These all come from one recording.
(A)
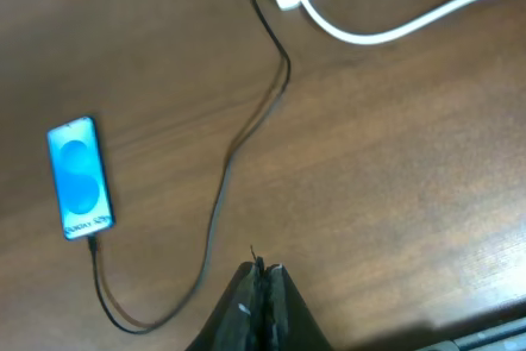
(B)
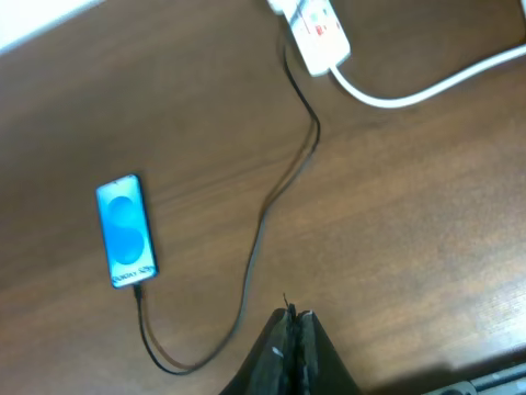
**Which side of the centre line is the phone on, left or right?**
Left.

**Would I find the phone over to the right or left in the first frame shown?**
Left.

